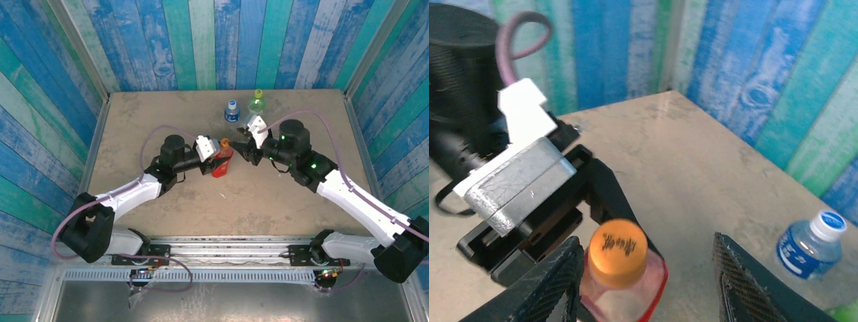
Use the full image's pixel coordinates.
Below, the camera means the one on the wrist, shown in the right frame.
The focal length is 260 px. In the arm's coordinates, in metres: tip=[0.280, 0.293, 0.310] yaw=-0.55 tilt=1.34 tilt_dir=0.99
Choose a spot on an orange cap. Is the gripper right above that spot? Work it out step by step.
Orange cap: pixel (617, 253)
Where the gripper would land: (633, 318)
Offset right in the picture ≈ -0.011 m
Offset up in the picture ≈ 0.014 m
Picture right, in the arm's axes = (cos(yaw), sin(yaw)) = (cos(-0.55), sin(-0.55)) = (0.853, -0.523)
Picture up, in the arm's axes = (-sin(yaw), cos(yaw)) = (0.523, 0.853)
Move = offset right × picture right + offset up × picture up = -0.011 × (0.853, -0.523) + 0.014 × (0.523, 0.853) = (-0.002, 0.018) m
Target = tip + move = (0.280, 0.293) + (-0.002, 0.018) = (0.278, 0.311) m
Distance to move = √((-0.002)² + 0.018²) = 0.018 m
Lined up (within 0.02 m)? 0.018 < 0.02, so yes
